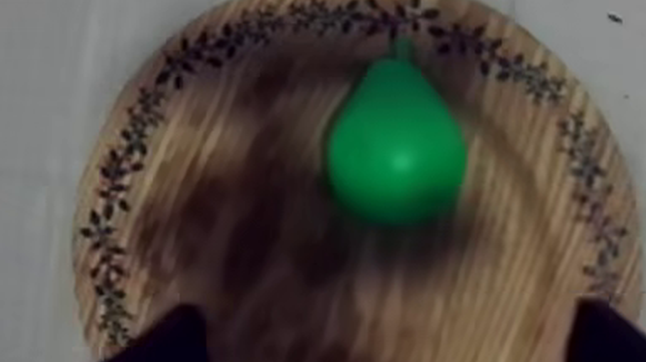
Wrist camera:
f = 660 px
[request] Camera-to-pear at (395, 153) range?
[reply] roughly 272 mm
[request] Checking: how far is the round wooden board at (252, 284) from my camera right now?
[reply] roughly 341 mm
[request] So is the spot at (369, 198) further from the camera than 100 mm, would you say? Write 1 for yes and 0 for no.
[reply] 1
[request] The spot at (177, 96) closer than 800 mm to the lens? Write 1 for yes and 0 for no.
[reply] 1
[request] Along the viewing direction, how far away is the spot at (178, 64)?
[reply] roughly 338 mm
